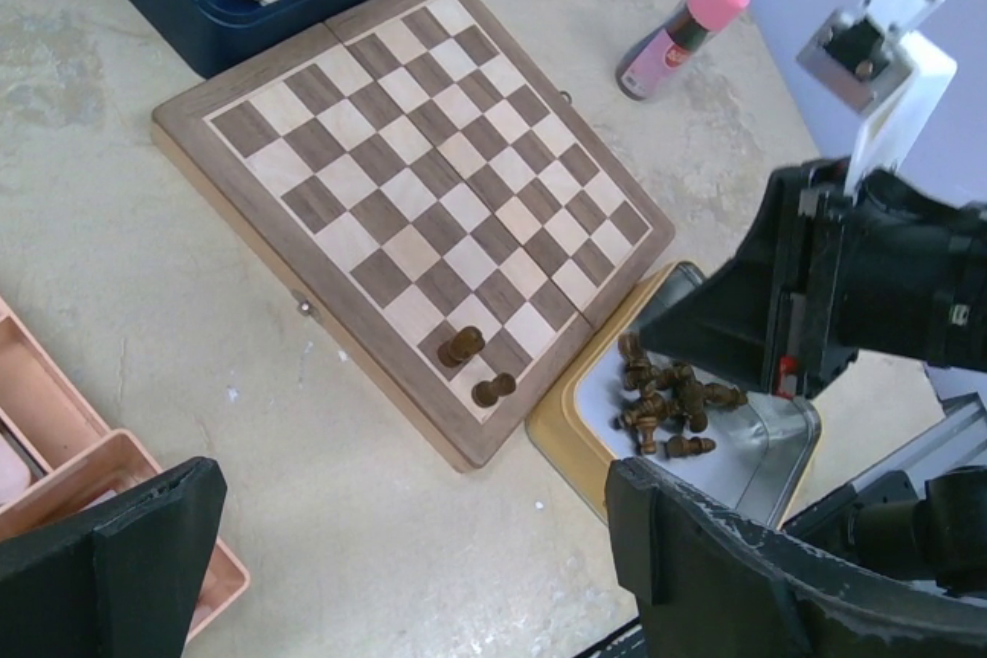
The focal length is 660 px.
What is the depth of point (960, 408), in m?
0.706
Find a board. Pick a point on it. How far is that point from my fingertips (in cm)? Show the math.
Where the fingertips would meet: pixel (422, 471), depth ≈ 14.8 cm
Board: pixel (435, 200), depth ≈ 44.7 cm
Forward = object depth − fingertip depth = 44.7 − 14.8 = 29.9 cm
Right of the fingertips ≈ -0.7 cm
Down from the fingertips ≈ -13.4 cm
Straight-line distance = √(forward² + right² + down²) = √(29.9² + (-0.7)² + (-13.4)²) = 32.8 cm
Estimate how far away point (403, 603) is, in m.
0.384
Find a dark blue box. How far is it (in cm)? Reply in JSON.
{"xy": [206, 19], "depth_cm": 38.1}
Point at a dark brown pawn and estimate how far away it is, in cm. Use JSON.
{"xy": [462, 345], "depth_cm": 39.8}
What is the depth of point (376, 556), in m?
0.385
